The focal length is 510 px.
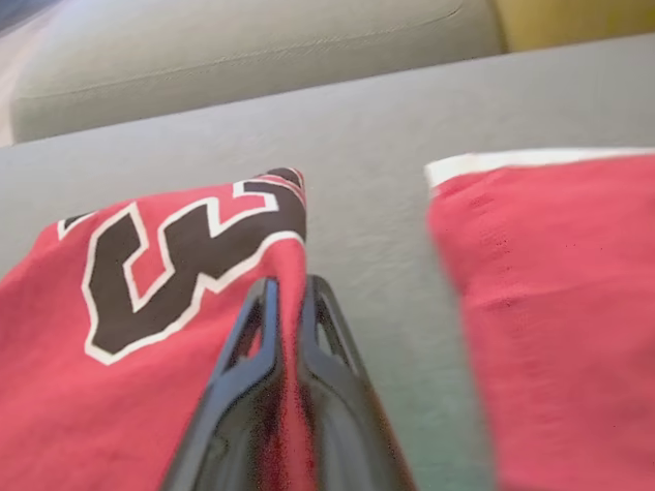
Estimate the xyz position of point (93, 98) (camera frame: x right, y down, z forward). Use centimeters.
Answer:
(-25.3, -16.0, 53.4)

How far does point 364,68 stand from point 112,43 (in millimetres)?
287

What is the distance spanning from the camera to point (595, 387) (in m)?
0.143

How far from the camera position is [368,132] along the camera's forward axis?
0.300 m

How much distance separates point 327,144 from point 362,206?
2.47 inches

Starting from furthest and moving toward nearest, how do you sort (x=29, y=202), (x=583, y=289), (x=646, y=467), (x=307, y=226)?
1. (x=29, y=202)
2. (x=307, y=226)
3. (x=583, y=289)
4. (x=646, y=467)

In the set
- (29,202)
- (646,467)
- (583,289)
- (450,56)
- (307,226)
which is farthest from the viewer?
(450,56)

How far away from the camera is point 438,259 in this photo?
22.0cm

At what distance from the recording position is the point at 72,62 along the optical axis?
0.555 metres

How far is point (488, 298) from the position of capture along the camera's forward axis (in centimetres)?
16.9

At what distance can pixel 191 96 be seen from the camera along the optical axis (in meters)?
0.523

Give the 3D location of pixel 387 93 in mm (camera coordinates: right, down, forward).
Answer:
(38, -98, 335)

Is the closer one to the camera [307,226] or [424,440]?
[424,440]

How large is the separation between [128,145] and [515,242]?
27.5cm

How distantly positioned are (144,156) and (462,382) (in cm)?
25.0

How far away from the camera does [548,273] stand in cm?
16.4

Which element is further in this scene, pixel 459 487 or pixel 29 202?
pixel 29 202

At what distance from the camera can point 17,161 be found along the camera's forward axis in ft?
1.201

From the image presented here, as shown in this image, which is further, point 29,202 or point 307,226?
point 29,202

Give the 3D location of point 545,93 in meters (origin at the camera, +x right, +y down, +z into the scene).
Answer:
(0.125, -0.087, 0.304)

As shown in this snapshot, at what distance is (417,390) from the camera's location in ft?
0.598

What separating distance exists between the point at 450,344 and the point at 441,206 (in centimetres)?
5.4

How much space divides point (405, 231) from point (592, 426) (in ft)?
0.377
